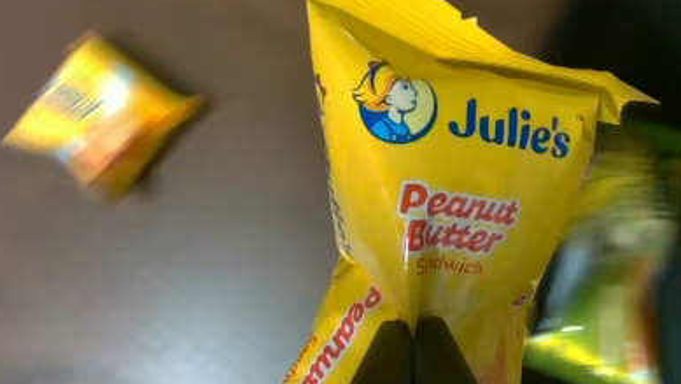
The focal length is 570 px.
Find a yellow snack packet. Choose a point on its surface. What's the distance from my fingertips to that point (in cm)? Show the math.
Where the fingertips would meet: at (403, 362), depth ≈ 9.5 cm
Yellow snack packet: at (100, 120), depth ≈ 26.3 cm
Ahead = object depth - fingertip depth = 26.3 - 9.5 = 16.8 cm
Right of the fingertips ≈ -14.1 cm
Down from the fingertips ≈ -5.0 cm
Total distance = √(ahead² + right² + down²) = √(16.8² + (-14.1)² + (-5.0)²) = 22.5 cm
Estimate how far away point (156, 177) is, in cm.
28.4
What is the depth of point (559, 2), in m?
0.29
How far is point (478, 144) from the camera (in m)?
0.09
